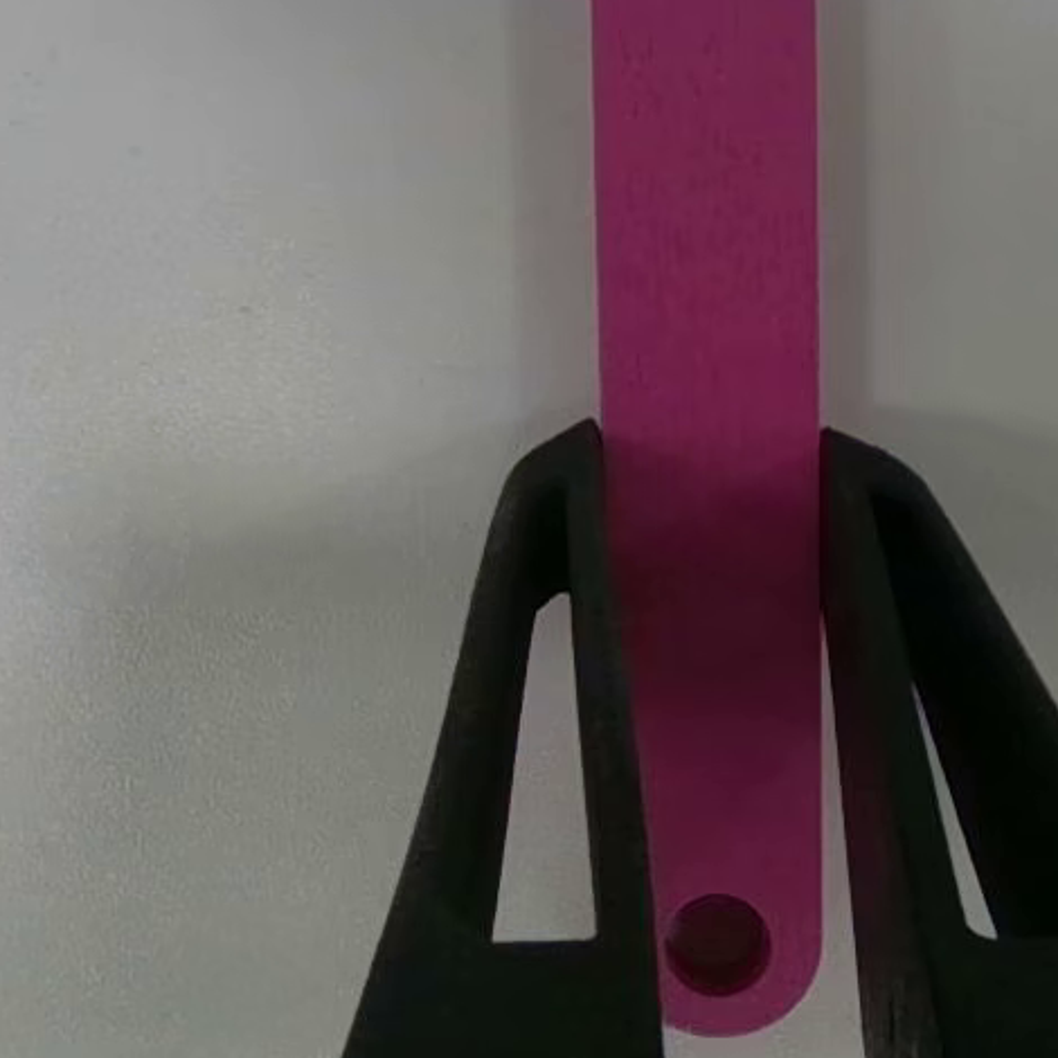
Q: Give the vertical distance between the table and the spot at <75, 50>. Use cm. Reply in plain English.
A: It's 0.0 cm up.
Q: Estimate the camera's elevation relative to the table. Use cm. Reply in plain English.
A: The camera is at 12.5 cm.
